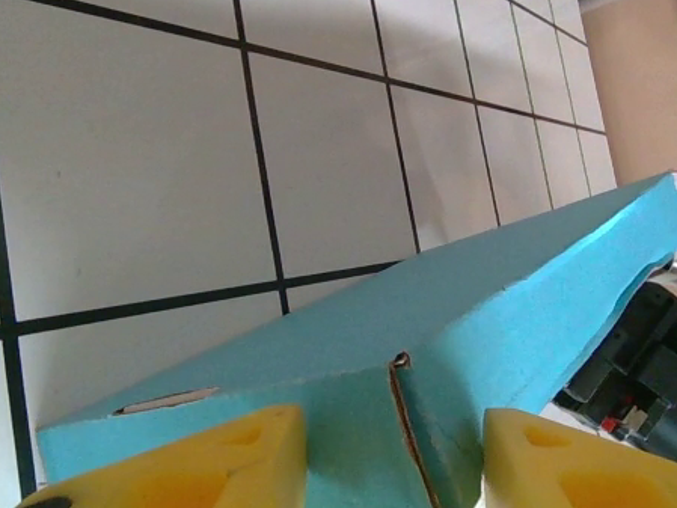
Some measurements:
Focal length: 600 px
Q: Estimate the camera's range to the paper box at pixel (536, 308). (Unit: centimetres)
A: About 12.3 centimetres from the camera.
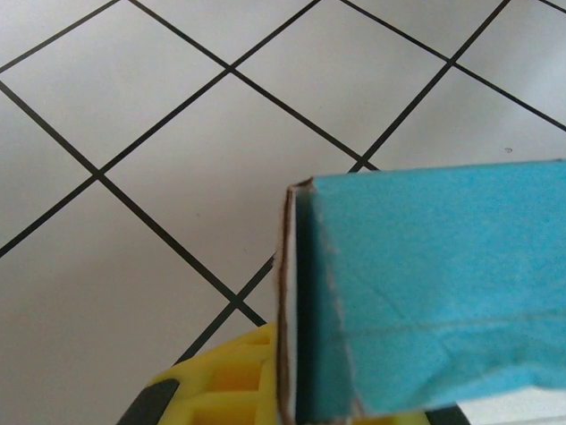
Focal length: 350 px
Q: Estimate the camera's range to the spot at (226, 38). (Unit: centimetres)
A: About 22.8 centimetres from the camera.
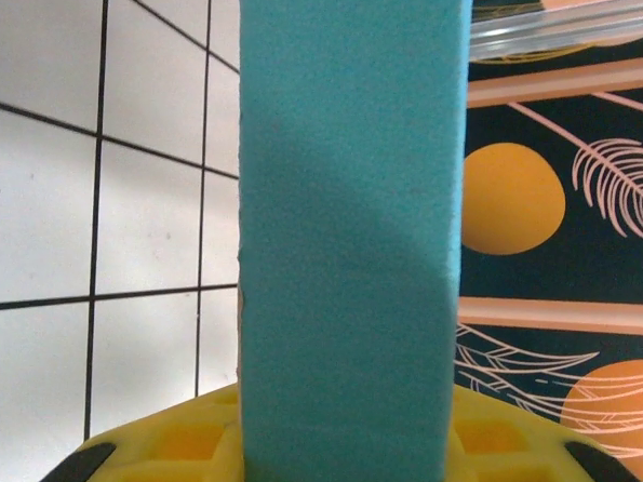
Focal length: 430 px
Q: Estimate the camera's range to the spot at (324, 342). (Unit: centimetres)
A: About 6.0 centimetres from the camera.
